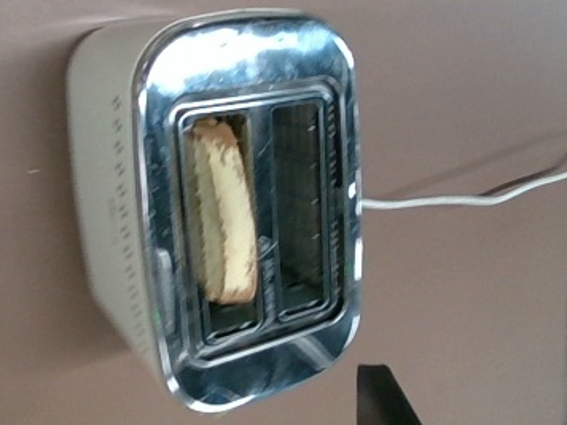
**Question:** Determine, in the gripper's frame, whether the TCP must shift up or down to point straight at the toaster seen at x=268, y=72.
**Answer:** up

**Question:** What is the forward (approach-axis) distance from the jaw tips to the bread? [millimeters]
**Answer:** 179

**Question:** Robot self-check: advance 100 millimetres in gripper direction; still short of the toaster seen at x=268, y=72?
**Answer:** Yes.

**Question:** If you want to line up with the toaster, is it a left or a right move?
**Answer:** right

